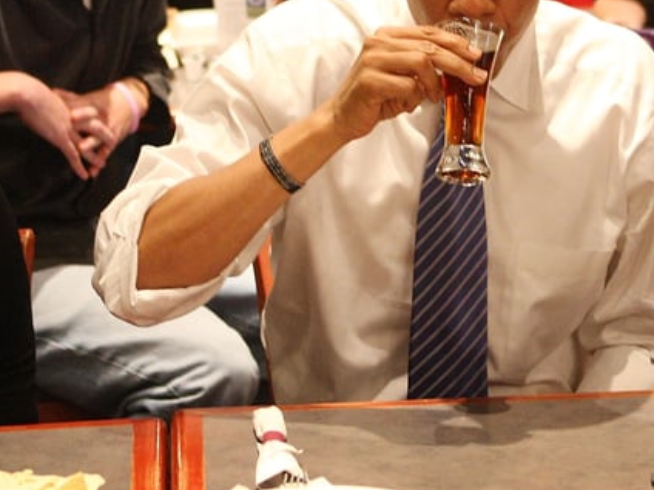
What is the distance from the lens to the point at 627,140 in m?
2.61

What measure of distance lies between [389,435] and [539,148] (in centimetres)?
60

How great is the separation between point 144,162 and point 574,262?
613mm

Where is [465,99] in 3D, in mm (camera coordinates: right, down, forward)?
(169, -178, 2245)

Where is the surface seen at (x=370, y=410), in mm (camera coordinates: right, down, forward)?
(54, 202, 2266)

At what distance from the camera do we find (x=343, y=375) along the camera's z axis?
2.61 m

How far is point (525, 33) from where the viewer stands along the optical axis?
2582 millimetres

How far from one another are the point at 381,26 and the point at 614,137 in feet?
1.40

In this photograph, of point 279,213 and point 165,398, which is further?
point 165,398

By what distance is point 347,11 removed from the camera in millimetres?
2625

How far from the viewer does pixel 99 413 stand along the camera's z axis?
3474 millimetres

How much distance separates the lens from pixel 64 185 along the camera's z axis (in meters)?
3.96

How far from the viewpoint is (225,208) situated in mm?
2352

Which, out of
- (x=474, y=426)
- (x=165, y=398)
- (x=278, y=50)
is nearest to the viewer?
(x=474, y=426)

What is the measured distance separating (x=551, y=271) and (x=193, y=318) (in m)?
1.10

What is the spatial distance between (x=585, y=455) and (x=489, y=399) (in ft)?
0.75

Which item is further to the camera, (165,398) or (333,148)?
(165,398)

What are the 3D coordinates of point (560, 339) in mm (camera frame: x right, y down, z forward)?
(331, 135, 2607)

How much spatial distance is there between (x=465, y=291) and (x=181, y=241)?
39 cm

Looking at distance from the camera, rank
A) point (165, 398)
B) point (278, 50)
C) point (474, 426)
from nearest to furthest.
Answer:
point (474, 426)
point (278, 50)
point (165, 398)

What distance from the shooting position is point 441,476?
2.04 m

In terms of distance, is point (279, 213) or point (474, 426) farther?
point (279, 213)

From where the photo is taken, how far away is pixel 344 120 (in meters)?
2.28
